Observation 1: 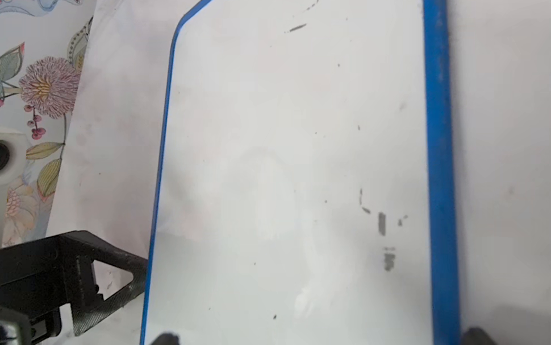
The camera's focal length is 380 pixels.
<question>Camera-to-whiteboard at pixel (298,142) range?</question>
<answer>about 15.9 cm</answer>
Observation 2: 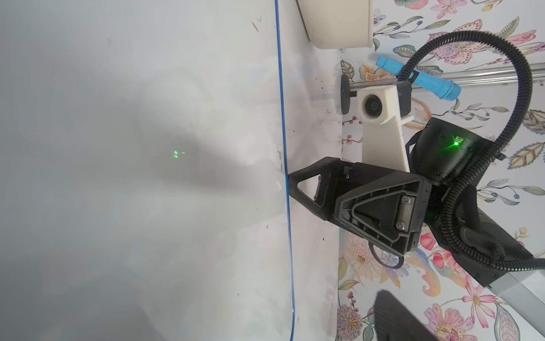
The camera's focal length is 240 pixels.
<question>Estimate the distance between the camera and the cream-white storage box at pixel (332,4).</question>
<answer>about 25.0 cm</answer>
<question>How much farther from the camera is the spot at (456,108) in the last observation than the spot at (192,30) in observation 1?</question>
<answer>45.7 cm</answer>
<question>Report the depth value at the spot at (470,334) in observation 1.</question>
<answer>about 8.6 cm</answer>
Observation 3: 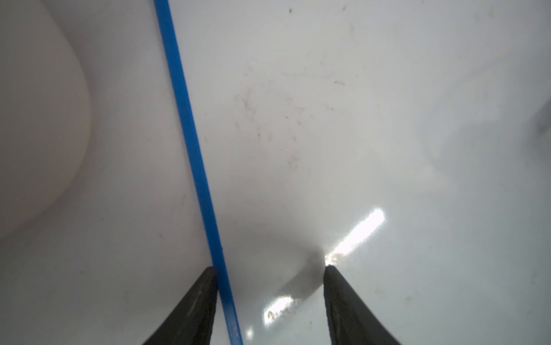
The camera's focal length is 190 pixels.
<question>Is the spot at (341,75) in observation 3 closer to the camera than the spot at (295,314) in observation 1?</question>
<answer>yes</answer>
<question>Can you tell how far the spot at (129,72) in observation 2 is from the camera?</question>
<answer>about 7.4 cm</answer>
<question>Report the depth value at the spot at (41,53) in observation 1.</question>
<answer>about 62.2 cm</answer>
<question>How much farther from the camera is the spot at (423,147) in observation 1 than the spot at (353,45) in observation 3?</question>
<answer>2.2 cm</answer>
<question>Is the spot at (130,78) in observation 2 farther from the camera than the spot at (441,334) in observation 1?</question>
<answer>no</answer>
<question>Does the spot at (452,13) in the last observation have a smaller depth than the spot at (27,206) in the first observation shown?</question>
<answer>yes</answer>
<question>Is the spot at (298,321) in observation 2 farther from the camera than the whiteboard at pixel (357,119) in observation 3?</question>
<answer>yes</answer>
